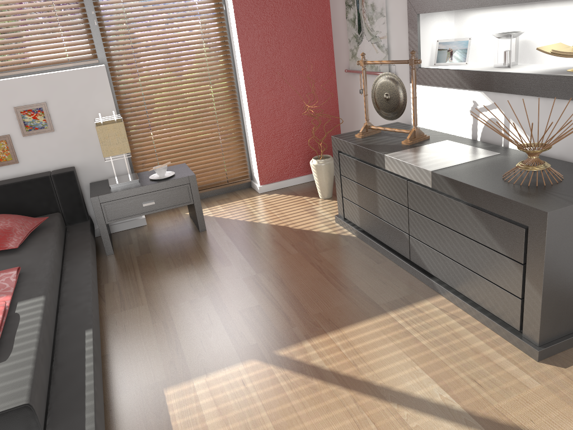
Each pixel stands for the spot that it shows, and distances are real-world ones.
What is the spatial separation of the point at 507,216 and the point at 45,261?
7.39ft

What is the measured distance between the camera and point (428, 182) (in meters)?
2.32

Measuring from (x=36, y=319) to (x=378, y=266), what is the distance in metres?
1.71

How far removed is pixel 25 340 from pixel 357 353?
132 centimetres

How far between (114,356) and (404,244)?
1.56m

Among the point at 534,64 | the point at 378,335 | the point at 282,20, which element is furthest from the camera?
the point at 282,20

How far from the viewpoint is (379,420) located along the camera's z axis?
173 cm

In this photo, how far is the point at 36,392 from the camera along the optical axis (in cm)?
165

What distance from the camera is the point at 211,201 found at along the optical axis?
165 inches

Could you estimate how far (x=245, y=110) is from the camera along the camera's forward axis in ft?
13.4

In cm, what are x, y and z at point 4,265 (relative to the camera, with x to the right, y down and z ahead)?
(-150, 27, 264)

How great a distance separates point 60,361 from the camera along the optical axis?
6.46 feet

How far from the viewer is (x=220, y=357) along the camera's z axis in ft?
7.12

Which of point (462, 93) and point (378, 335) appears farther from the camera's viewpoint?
point (462, 93)

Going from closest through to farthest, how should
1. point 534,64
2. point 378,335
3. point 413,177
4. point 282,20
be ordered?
point 378,335 → point 413,177 → point 534,64 → point 282,20

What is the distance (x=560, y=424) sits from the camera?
162 cm

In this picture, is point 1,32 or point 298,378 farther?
point 1,32

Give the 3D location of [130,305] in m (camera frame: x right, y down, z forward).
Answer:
(-0.85, 0.49, 2.70)

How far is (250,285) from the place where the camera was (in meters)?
2.75

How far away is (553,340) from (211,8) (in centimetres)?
330

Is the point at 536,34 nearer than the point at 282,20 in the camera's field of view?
Yes

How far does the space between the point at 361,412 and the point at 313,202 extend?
2.24m

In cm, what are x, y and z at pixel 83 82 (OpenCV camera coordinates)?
(-140, -91, 341)
